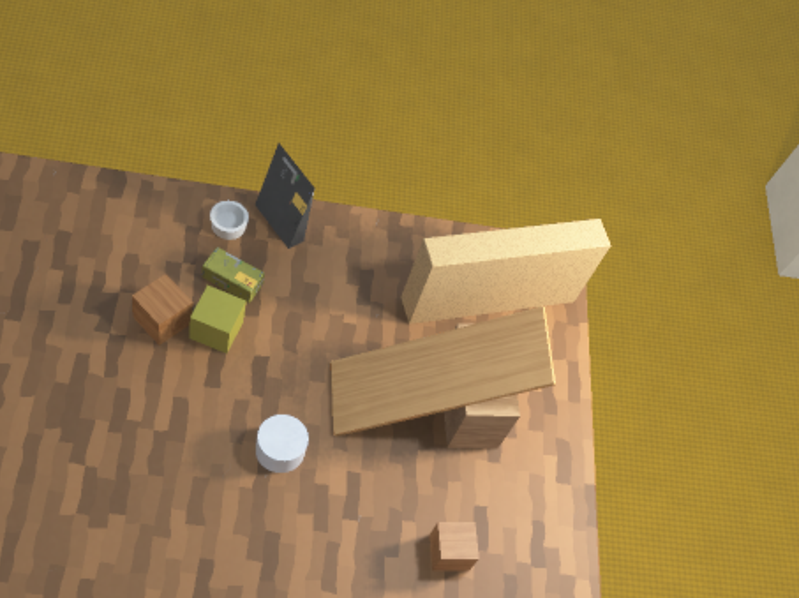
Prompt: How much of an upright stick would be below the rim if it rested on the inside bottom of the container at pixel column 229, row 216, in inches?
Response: 0.5 inches

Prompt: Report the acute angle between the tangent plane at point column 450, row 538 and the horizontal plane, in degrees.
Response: 0 degrees

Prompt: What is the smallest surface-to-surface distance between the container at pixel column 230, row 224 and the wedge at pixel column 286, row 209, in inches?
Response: 0.8 inches

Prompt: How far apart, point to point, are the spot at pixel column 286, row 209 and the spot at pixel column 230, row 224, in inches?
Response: 2.3 inches

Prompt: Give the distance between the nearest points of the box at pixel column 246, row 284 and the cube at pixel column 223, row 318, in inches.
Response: 0.8 inches

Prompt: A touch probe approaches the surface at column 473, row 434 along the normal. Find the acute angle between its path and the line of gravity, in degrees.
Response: 90 degrees

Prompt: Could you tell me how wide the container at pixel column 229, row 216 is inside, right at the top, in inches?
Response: 1.1 inches

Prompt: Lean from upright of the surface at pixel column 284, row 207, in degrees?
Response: 12 degrees

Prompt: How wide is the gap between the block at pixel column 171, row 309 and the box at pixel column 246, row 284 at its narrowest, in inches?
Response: 1.5 inches

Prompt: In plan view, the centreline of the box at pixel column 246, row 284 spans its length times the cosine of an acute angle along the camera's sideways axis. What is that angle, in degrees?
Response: 27 degrees

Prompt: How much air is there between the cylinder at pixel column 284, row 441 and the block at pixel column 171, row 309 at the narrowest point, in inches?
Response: 4.8 inches

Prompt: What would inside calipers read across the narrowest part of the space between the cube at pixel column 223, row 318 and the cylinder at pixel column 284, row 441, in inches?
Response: 3.2 inches

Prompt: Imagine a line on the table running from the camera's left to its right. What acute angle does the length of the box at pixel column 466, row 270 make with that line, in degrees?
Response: 15 degrees

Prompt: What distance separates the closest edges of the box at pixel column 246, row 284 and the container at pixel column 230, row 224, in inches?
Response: 0.9 inches

